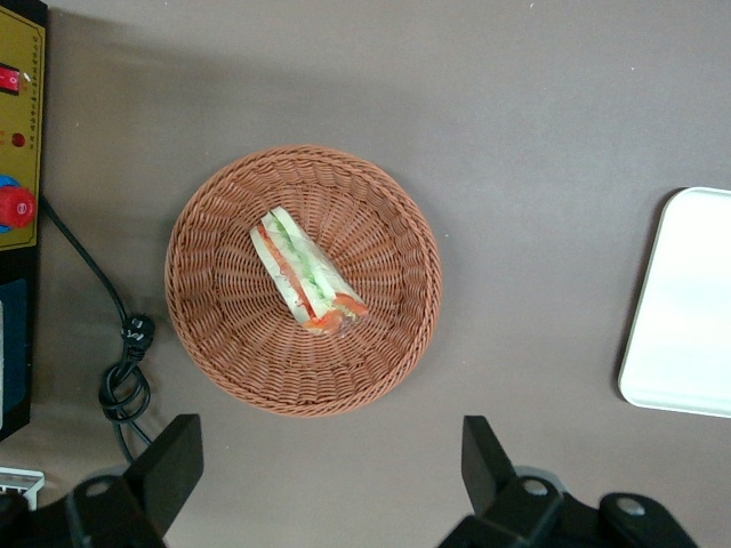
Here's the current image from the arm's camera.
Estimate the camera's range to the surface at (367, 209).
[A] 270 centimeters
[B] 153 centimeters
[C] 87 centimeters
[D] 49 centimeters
D
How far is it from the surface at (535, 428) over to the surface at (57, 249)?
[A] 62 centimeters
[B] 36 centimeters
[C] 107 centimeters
A
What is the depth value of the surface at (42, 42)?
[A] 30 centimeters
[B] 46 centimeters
B
